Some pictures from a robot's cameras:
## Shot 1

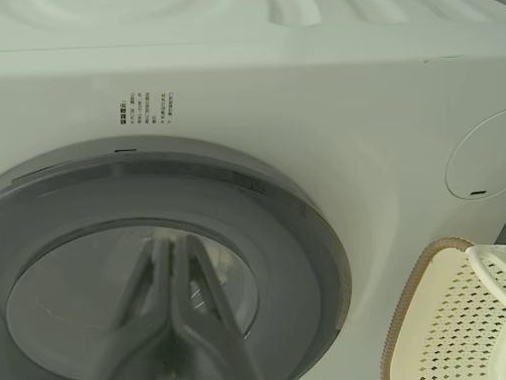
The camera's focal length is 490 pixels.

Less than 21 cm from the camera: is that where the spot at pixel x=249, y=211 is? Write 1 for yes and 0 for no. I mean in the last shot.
0
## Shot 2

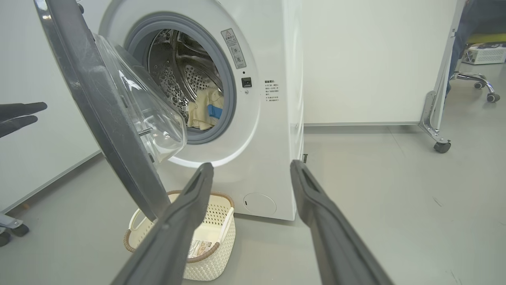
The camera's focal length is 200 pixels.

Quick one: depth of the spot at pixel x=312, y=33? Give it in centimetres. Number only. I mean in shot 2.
86.3
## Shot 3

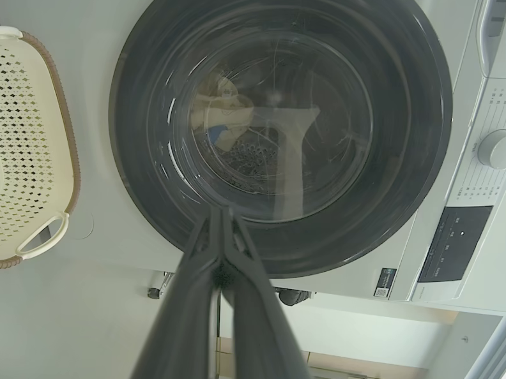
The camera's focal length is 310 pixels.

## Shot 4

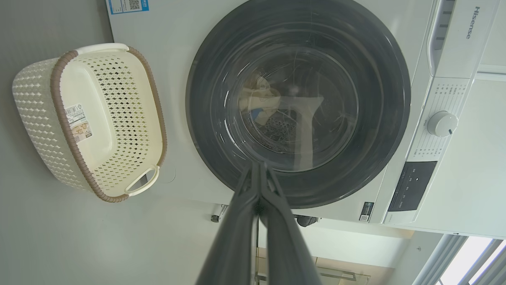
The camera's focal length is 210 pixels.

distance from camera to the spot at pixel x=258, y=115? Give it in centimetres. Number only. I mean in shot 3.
52.7
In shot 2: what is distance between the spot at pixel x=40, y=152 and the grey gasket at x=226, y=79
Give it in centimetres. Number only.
119.3
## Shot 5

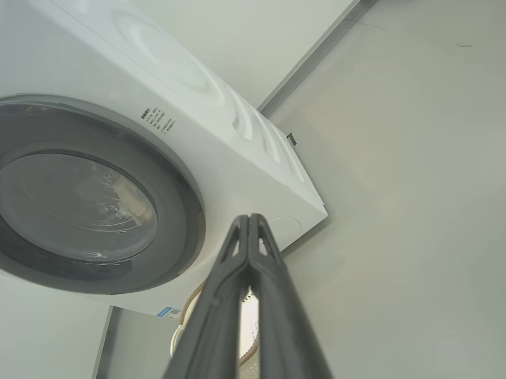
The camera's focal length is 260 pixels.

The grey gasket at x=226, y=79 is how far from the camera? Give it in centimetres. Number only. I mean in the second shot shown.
43.7
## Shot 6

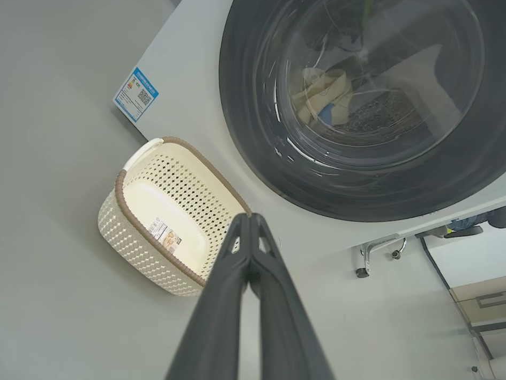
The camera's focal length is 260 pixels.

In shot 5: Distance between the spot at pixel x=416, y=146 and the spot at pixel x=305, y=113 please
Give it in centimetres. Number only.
46.6
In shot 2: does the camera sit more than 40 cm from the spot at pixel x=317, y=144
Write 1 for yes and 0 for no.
1
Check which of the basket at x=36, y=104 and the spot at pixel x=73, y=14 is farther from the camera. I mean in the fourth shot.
spot at pixel x=73, y=14
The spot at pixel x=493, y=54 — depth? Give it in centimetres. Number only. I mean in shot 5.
50.8
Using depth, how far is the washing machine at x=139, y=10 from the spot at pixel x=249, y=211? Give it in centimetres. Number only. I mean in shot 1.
22.8
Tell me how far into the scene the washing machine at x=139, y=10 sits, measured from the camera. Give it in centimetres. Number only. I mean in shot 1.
47.5
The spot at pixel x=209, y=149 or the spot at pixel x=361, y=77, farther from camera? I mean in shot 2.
spot at pixel x=361, y=77
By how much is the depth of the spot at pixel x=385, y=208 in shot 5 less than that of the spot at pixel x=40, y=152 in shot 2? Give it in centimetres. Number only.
45.1
